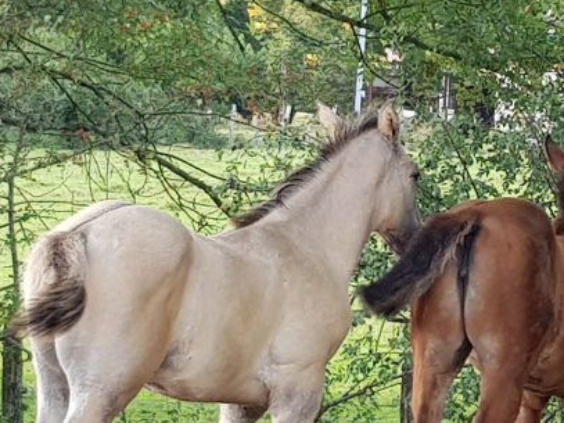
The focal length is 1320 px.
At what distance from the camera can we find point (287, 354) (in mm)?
5346

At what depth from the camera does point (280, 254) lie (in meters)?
5.49

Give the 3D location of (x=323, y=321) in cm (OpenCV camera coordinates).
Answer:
(17, 45, 543)

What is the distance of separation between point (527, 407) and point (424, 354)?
2.64 ft

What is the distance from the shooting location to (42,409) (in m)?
5.10

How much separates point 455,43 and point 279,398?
13.4 ft

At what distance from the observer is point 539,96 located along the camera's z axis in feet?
25.0

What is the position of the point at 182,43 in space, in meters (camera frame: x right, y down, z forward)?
(-0.69, -1.16, 9.31)

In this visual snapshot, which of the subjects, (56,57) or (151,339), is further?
(56,57)

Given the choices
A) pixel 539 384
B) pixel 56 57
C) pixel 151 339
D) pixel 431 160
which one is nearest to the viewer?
pixel 151 339

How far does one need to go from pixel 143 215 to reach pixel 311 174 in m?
1.20

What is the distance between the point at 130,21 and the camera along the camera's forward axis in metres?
8.92

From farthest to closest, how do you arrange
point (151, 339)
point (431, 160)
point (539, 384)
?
point (431, 160) → point (539, 384) → point (151, 339)

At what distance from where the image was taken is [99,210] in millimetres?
5024

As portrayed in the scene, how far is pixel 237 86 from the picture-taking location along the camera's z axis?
30.4ft

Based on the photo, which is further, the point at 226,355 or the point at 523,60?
the point at 523,60

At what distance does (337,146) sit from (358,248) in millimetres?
481

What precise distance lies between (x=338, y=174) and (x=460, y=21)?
3.14 meters

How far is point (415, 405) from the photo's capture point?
5557 mm

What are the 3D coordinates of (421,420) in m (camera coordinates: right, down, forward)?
(0.59, 0.88, 5.51)

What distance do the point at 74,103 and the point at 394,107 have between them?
12.7 feet

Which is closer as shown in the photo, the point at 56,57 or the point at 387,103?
the point at 387,103

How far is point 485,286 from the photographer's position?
5.48m
